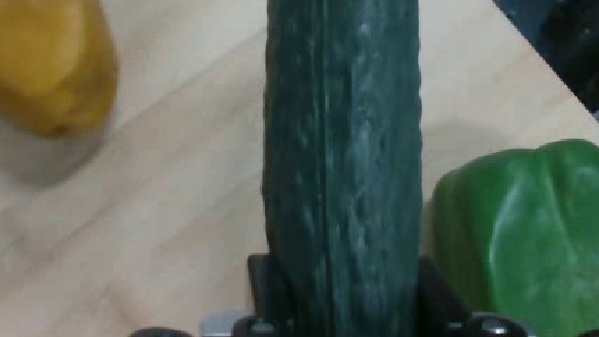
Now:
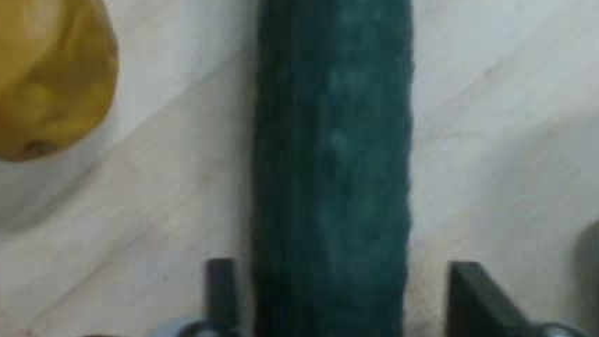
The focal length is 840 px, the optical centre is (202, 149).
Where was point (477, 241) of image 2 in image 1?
hidden
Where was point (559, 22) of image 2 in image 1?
[426, 64]
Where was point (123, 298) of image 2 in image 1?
[114, 236]
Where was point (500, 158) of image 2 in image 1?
hidden
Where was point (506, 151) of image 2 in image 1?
hidden
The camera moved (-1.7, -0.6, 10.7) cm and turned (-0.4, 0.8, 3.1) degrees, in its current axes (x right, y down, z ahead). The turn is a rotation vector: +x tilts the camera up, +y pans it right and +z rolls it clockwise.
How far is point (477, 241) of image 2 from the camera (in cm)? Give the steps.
Same point in image 1: hidden, so can't triangulate
Estimated depth ≈ 22.9 cm
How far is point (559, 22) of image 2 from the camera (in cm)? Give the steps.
Same point in image 1: (426, 64)
Lens distortion: small
With the camera's turn undone = (426, 64) rotated by (0.4, -0.8, -3.1) degrees = (409, 47)
Parallax in x = 409 - 559 = -150 px
Pixels from centre = 409 - 202 = 207 px
Depth = (focal length * move right - pixels from centre * move ahead) / parallax = (840 * (-1.7) - 207 * 10.7) / (-150) = (-1428 - 2214.9) / (-150) = -3642.9 / (-150) = 24.3 cm
